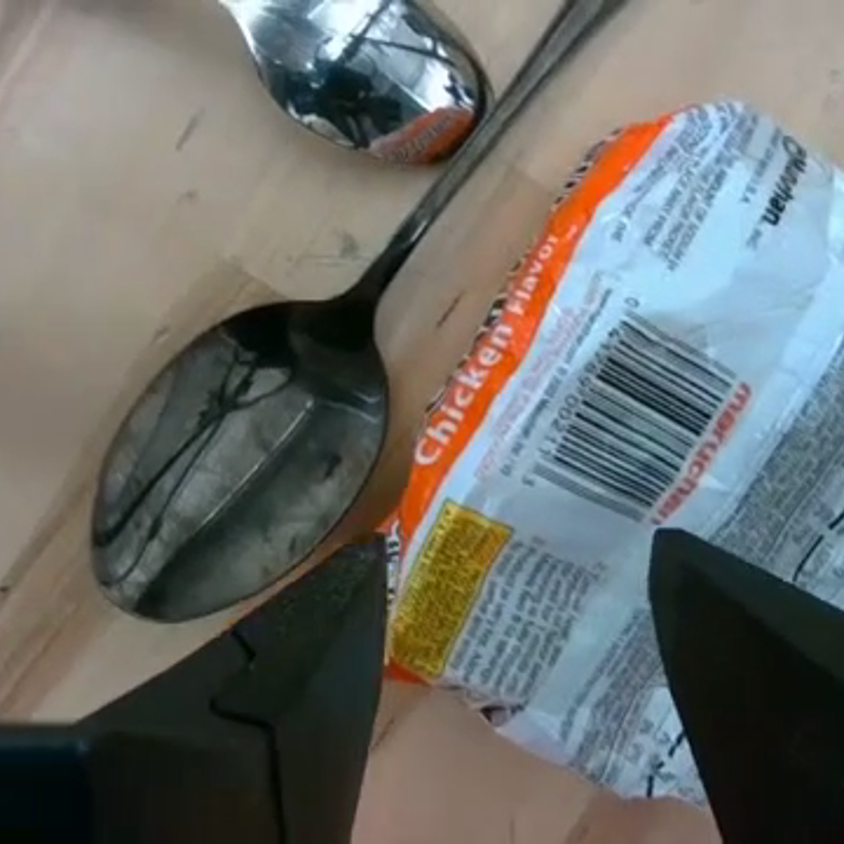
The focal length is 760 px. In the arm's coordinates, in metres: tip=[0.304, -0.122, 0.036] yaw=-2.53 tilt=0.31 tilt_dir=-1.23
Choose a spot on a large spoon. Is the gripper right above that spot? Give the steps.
Large spoon: at (369, 69)
Spot straight below the gripper: (506, 541)
Error right in the image ≈ -0.022 m
Error up in the image ≈ 0.087 m
Image right, in the arm's axes = (cos(yaw), sin(yaw)) = (cos(-2.53), sin(-2.53)) = (-0.819, -0.574)
Image up, in the arm's axes = (-sin(yaw), cos(yaw)) = (0.574, -0.819)
Move = error right · image right + error up · image up = -0.022 · (-0.819, -0.574) + 0.087 · (0.574, -0.819) = (0.068, -0.059) m
New position = tip + move = (0.304, -0.122) + (0.068, -0.059) = (0.372, -0.181) m
Distance to move = √(0.068² + (-0.059)²) = 0.090 m
Lined up (within 0.02 m)? 0.090 ≥ 0.02, so no
